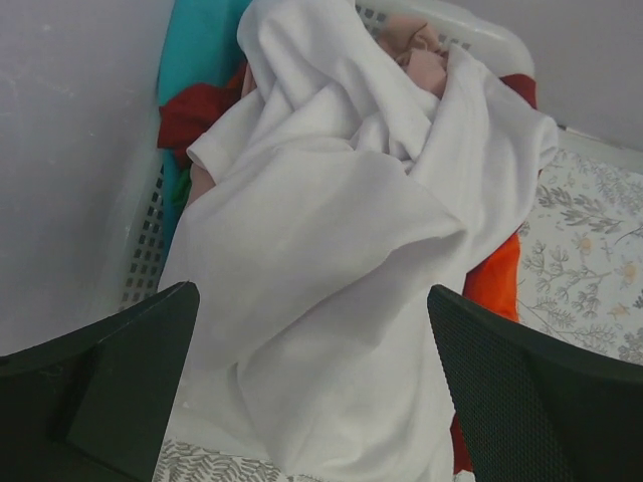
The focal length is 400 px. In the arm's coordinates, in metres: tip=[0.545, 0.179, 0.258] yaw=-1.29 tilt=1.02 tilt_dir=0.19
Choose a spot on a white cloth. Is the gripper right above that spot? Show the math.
White cloth: at (315, 250)
Where the gripper would land: (302, 293)
Error right in the picture ≈ 0.005 m
Error up in the picture ≈ 0.018 m
Picture right, in the arm's axes = (cos(yaw), sin(yaw)) = (cos(-1.29), sin(-1.29)) = (0.277, -0.961)
Picture up, in the arm's axes = (-sin(yaw), cos(yaw)) = (0.961, 0.277)
Move = error right · picture right + error up · picture up = 0.005 · (0.277, -0.961) + 0.018 · (0.961, 0.277) = (0.019, 0.000) m
Target = tip + move = (0.545, 0.179) + (0.019, 0.000) = (0.564, 0.179) m
Distance to move = √(0.019² + 0.000²) = 0.019 m
Lined up (within 0.02 m)? 0.019 < 0.02, so yes
